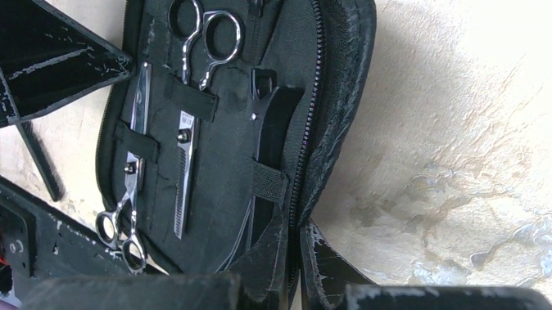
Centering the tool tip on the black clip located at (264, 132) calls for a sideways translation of 0.5 inches left.
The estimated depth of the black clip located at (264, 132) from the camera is 6.0 inches.
